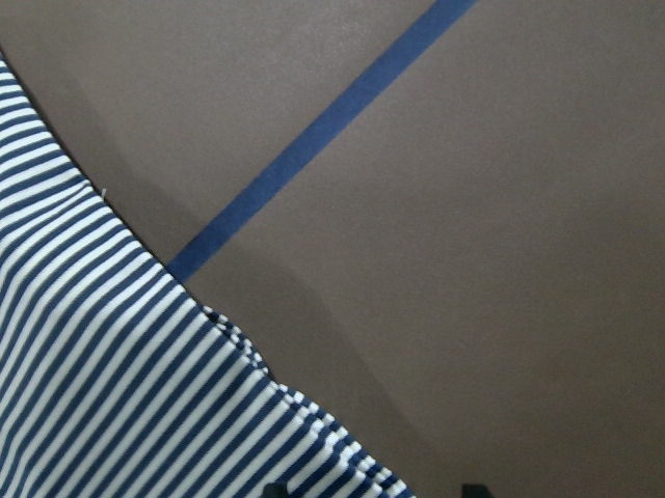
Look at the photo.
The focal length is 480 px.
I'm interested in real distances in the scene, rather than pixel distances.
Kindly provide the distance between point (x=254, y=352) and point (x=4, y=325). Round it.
Straight line: 3 inches.
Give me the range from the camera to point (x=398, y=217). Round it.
I'd estimate 6 inches.
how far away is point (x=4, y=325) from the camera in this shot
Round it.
Looks like 6 inches.
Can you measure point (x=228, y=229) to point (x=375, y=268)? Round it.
Approximately 2 inches.
